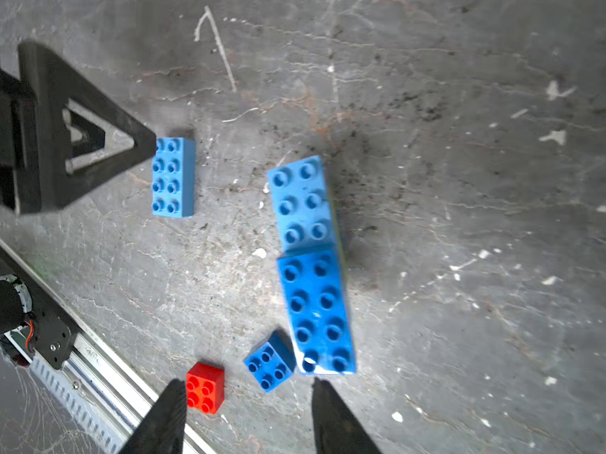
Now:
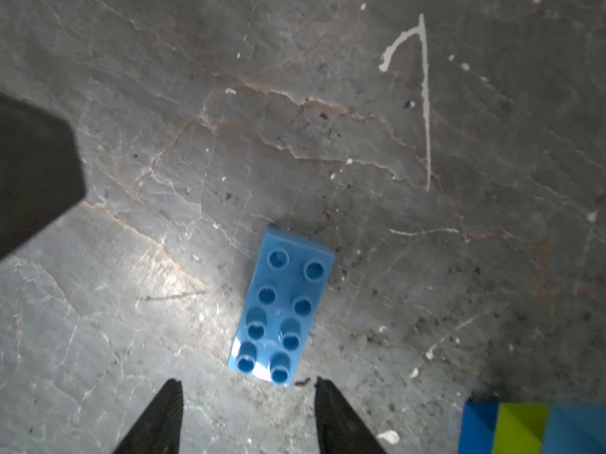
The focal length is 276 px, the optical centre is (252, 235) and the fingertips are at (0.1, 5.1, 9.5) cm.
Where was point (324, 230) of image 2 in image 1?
[193, 132]
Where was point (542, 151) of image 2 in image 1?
[287, 44]
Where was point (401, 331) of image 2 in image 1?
[246, 179]
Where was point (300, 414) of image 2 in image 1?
[207, 248]
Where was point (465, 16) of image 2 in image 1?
out of view
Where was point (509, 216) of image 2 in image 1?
[282, 88]
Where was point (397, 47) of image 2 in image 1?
[200, 26]
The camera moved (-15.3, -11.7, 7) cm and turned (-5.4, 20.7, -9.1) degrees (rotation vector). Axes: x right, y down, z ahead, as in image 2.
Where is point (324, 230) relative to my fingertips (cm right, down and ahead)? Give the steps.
In image 1: (193, 132)
Lens distortion: small
Without the rotation = (193, 132) rotated by (5.4, -20.7, 9.1) degrees = (93, 63)
Parallax in x = 93 - 324 = -231 px
Pixels from centre = 93 - 252 = -159 px
Depth = (focal length * move right - pixels from centre * move ahead) / parallax = (276 * (-15.3) - (-159) * 7) / (-231) = (-4222.8 - (-1113)) / (-231) = -3109.8 / (-231) = 13.5 cm
Right of the camera = (x - centre x) * depth / focal length = (324 - 252) * 13.5 / 276 = 3.5 cm
Down from the camera = (y - centre y) * depth / focal length = (230 - 235) * 13.5 / 276 = -0.2 cm
From the fingertips = (right, down, depth) - fingertips = (3.5, -0.2, 13.5) - (0.1, 5.1, 9.5) = (3.4, -5.3, 4.0) cm
Between the fingers? no
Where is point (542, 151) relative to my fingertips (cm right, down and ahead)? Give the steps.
In image 1: (287, 44)
Lens distortion: small
Without the rotation = (287, 44) rotated by (5.4, -20.7, 9.1) degrees = (220, 3)
Parallax in x = 220 - 542 = -322 px
Pixels from centre = 220 - 252 = -32 px
Depth = (focal length * move right - pixels from centre * move ahead) / parallax = (276 * (-15.3) - (-32) * 7) / (-322) = (-4222.8 - (-224)) / (-322) = -3998.8 / (-322) = 12.4 cm
Right of the camera ≈ 13.1 cm
Down from the camera ≈ -3.5 cm
From the fingertips = (right, down, depth) - fingertips = (13.1, -3.5, 12.4) - (0.1, 5.1, 9.5) = (13.0, -8.6, 2.9) cm
Between the fingers? no
